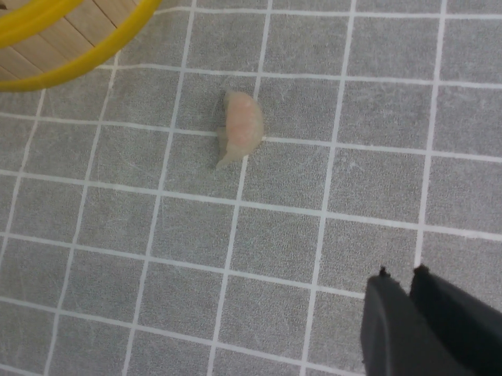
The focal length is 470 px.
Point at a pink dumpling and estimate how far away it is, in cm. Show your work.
Location: (240, 128)
Edges: (240, 160), (242, 92)
Size in the image = sqrt((242 - 240)^2 + (160 - 92)^2) = 68 px
Actual size ≈ 3.9 cm
Depth = focal length * actual size / size in the image = 470 * 3.9 / 68 = 27.0 cm
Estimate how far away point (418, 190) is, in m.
0.247
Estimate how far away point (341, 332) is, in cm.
24.2
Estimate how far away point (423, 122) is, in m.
0.254
